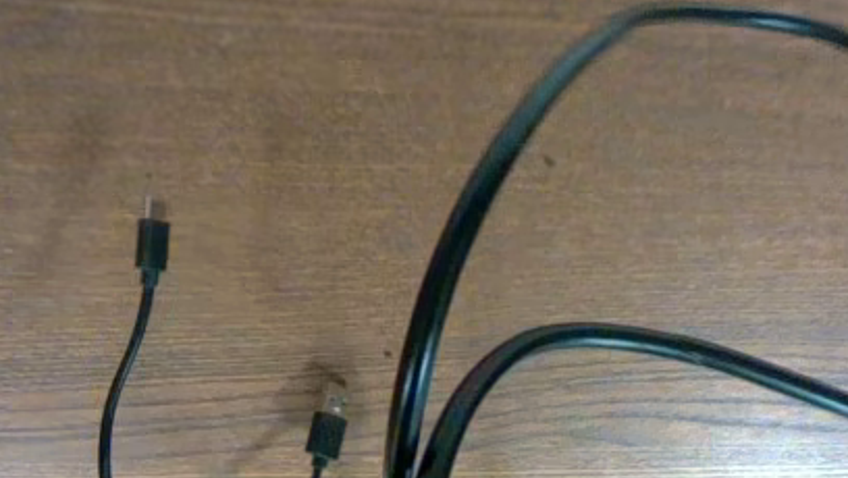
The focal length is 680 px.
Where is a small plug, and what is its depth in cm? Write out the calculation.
Location: (331, 414)
Edges: (319, 467), (339, 378)
Size in the image = √((339 - 319)² + (467 - 378)²) = 91 px
Actual size ≈ 3.7 cm
Distance = focal length · actual size / size in the image = 680 · 3.7 / 91 = 27.6 cm
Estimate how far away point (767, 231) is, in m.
0.287
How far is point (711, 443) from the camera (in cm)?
29.1
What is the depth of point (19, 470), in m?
0.264
